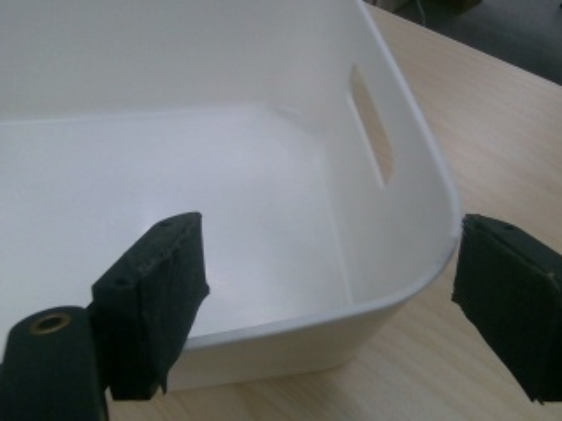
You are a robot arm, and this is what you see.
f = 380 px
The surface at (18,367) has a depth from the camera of 2.1 inches.
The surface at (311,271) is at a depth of 7.9 inches.
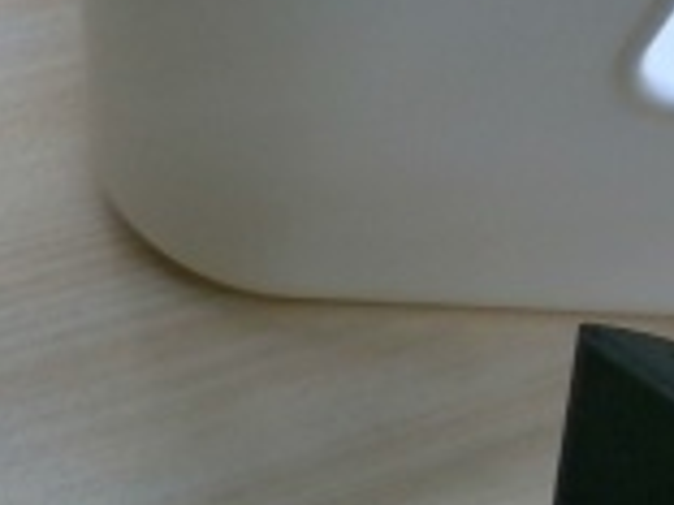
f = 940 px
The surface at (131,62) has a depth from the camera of 4.7 inches.
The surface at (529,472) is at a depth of 5.8 inches.
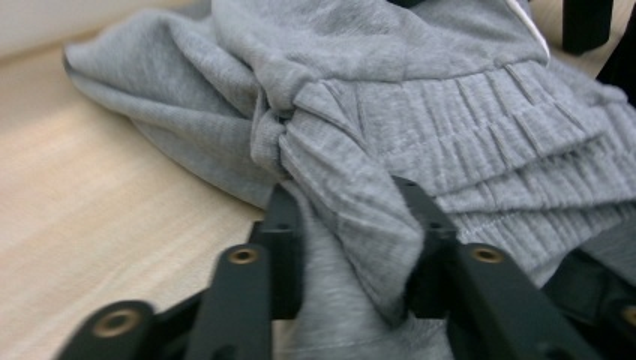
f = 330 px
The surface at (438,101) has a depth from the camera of 4.7 inches.
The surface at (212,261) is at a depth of 4.4 inches.
